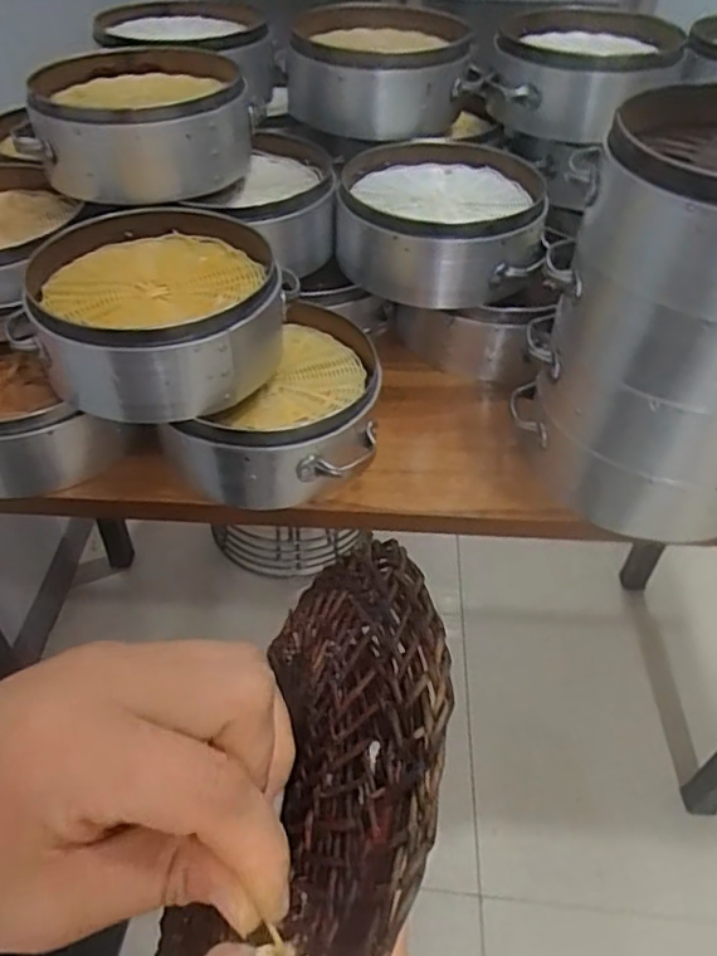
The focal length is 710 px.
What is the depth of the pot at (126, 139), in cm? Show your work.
Edge pixels: (28, 120), (254, 121)
Actual size ≈ 19.9 cm
Size in pixels = sqrt((254 - 28)^2 + (121 - 120)^2) = 226 px
Depth = focal length * actual size / size in pixels = 710 * 19.9 / 226 = 62.5 cm
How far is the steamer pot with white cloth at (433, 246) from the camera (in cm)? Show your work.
Edge pixels: (335, 224), (546, 224)
Actual size ≈ 20.2 cm
Size in pixels = 546 - 335 = 211 px
Depth = focal length * actual size / size in pixels = 710 * 20.2 / 211 = 68.0 cm
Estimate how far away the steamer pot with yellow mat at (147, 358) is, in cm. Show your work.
Edge pixels: (8, 322), (283, 322)
Actual size ≈ 21.1 cm
Size in pixels = 283 - 8 = 275 px
Depth = focal length * actual size / size in pixels = 710 * 21.1 / 275 = 54.5 cm
